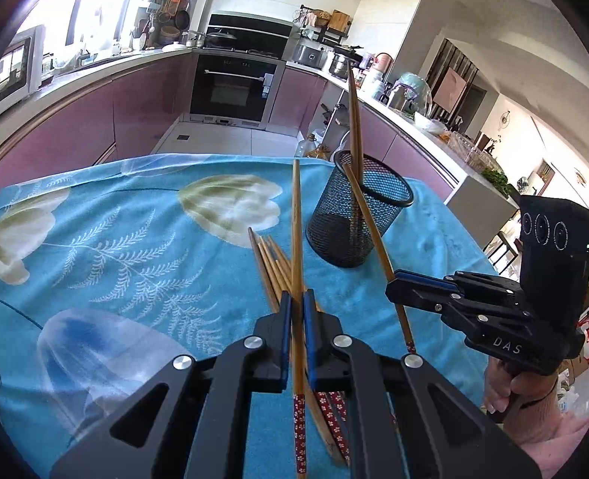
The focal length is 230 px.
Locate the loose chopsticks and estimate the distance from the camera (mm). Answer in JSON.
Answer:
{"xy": [269, 266], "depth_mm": 218}

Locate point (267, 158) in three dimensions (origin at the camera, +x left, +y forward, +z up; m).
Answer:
(0.041, 0.336, 0.123)

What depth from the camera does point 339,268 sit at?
246 mm

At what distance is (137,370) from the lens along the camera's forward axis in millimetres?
116

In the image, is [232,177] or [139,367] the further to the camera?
[232,177]

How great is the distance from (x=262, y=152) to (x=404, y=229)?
70.63 inches

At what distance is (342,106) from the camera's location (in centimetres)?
148.0

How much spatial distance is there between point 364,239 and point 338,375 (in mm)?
172

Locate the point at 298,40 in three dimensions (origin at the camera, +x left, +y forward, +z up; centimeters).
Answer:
(-4.2, 185.1, 221.7)

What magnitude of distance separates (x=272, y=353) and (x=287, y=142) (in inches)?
92.60

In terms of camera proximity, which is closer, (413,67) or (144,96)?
(144,96)

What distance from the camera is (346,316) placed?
206 mm

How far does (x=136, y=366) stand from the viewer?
0.388ft

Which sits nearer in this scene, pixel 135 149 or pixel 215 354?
pixel 215 354

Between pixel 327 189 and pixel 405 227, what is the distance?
195 millimetres

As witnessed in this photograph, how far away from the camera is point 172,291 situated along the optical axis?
0.557 feet

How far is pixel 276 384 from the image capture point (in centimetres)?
6.8

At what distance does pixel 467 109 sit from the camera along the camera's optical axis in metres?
2.777
